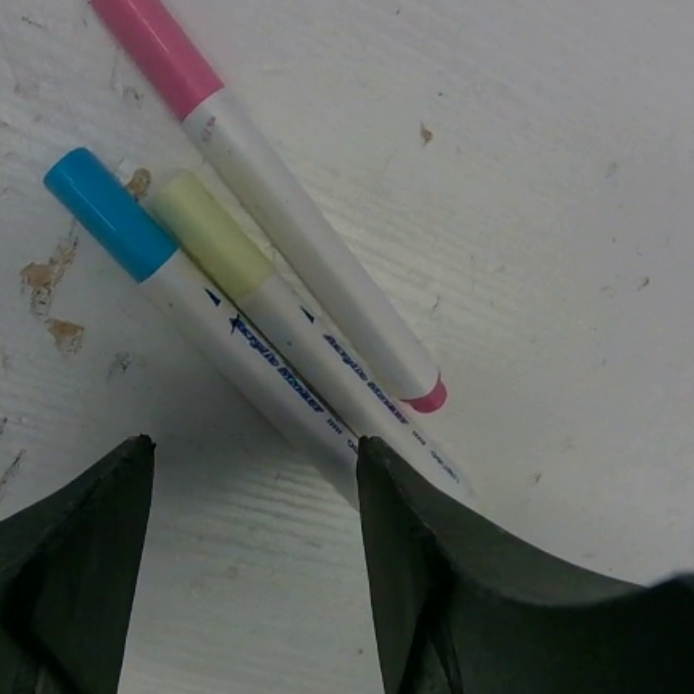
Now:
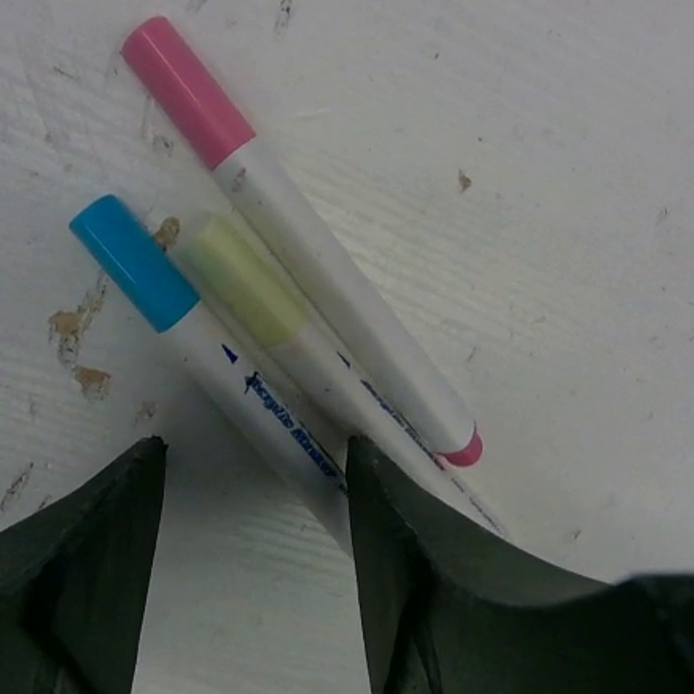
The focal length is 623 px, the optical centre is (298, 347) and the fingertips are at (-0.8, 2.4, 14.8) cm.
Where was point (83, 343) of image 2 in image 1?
[56, 295]
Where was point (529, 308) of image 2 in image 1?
[489, 258]
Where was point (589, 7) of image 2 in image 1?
out of view
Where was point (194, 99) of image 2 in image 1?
[164, 49]
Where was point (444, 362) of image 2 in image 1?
[409, 311]
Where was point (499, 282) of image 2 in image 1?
[460, 233]
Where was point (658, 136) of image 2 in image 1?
[606, 93]
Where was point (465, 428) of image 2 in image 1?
[430, 375]
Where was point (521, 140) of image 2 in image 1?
[479, 96]
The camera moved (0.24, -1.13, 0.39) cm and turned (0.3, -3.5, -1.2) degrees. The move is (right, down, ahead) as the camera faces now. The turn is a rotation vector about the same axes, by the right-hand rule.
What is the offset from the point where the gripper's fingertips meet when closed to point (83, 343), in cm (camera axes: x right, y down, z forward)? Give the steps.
In image 1: (56, 295)
Lens distortion: small
With the camera's turn undone = (56, 295) rotated by (-0.3, 3.5, 1.2) degrees = (100, 295)
Parallax in y = 295 - 343 = -48 px
Pixels from centre = 295 - 347 = -52 px
Depth = (focal length · move down - pixels from centre · move ahead) / parallax = (623 · (-1.13) - (-52) · 0.39) / (-48) = (-703.99 - (-20.28)) / (-48) = -683.71 / (-48) = 14.2 cm
Right of the camera = (x - centre x) · depth / focal length = (83 - 298) · 14.2 / 623 = -4.9 cm
Down from the camera = (y - centre y) · depth / focal length = (343 - 347) · 14.2 / 623 = -0.1 cm
Offset = (right, down, depth) - fingertips = (-4.9, -0.1, 14.2) - (-0.8, 2.4, 14.8) = (-4.1, -2.5, -0.6) cm
Would the fingertips close on that exact spot? no
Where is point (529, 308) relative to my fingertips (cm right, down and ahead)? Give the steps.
In image 1: (489, 258)
Lens distortion: small
With the camera's turn undone = (489, 258) rotated by (-0.3, 3.5, 1.2) degrees = (533, 264)
Parallax in y = 264 - 308 = -44 px
Pixels from centre = 264 - 347 = -83 px
Depth = (focal length · move down - pixels from centre · move ahead) / parallax = (623 · (-1.13) - (-83) · 0.39) / (-44) = (-703.99 - (-32.37)) / (-44) = -671.62 / (-44) = 15.3 cm
Right of the camera = (x - centre x) · depth / focal length = (529 - 298) · 15.3 / 623 = 5.7 cm
Down from the camera = (y - centre y) · depth / focal length = (308 - 347) · 15.3 / 623 = -1.0 cm
Offset = (right, down, depth) - fingertips = (5.7, -1.0, 15.3) - (-0.8, 2.4, 14.8) = (6.5, -3.4, 0.5) cm
Would the fingertips close on that exact spot? no
